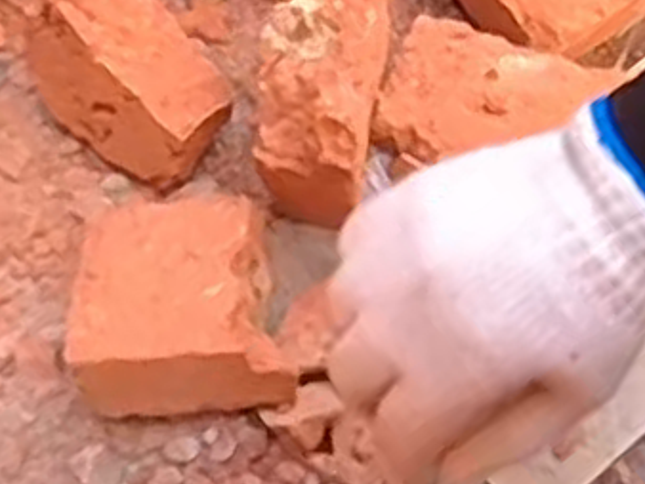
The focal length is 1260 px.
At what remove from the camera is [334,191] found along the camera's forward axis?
2.010ft

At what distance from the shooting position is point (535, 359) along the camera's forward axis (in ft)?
1.35

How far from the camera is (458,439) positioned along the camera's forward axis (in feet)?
1.44

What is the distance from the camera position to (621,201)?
419 millimetres

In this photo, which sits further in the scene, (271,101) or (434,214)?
(271,101)

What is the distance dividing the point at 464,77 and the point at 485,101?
0.058ft

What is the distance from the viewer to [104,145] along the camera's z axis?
0.68 meters

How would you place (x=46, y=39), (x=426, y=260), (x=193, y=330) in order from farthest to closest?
(x=46, y=39), (x=193, y=330), (x=426, y=260)

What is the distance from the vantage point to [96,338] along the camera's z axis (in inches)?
23.37

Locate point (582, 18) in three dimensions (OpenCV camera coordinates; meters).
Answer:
(0.140, -0.121, 0.667)

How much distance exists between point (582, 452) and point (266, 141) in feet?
0.72

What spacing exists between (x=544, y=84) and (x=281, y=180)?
15.1 centimetres

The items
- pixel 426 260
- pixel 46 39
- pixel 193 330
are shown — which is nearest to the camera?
pixel 426 260

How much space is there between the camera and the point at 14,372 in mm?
648

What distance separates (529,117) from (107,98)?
21.8 centimetres

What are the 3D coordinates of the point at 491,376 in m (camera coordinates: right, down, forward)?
(0.056, 0.044, 0.415)

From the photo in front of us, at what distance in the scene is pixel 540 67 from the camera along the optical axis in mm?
655

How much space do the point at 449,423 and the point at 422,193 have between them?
82mm

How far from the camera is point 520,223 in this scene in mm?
429

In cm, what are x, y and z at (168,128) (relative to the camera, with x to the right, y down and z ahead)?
(-7.8, -5.8, 64.5)

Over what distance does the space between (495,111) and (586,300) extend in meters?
0.24

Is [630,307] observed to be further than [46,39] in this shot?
No

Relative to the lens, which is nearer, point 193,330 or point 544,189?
point 544,189
